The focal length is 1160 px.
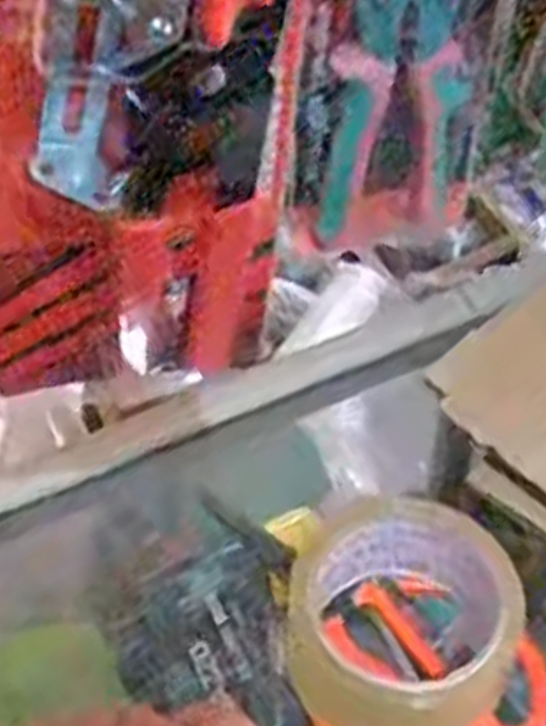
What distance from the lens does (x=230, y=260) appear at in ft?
1.359

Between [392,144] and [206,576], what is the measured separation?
310 mm

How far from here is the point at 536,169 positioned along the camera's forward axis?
62.2 cm

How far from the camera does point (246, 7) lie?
1.026 ft

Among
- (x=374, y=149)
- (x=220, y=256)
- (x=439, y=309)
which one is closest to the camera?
(x=220, y=256)

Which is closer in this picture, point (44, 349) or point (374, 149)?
point (44, 349)

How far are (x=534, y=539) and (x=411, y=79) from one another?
230mm

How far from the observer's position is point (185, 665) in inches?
27.09

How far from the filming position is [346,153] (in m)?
0.558

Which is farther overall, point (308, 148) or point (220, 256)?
point (308, 148)

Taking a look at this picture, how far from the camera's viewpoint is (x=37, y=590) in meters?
0.739

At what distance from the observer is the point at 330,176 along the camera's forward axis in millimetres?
570

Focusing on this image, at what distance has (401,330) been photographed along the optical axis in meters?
0.679

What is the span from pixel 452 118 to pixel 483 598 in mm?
229

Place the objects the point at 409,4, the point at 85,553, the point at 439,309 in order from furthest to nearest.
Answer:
the point at 85,553, the point at 439,309, the point at 409,4

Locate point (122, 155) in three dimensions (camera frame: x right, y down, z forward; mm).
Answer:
(-46, -64, 350)

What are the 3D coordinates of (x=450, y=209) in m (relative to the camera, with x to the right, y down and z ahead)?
(0.095, -0.082, 0.612)

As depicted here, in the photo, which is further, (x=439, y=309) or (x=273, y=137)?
(x=439, y=309)

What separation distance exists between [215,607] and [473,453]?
21.6 cm

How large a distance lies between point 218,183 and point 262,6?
0.256 ft

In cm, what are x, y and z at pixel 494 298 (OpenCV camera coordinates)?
(12.9, -3.8, 66.8)

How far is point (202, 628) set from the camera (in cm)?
70.1

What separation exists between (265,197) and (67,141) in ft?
0.246
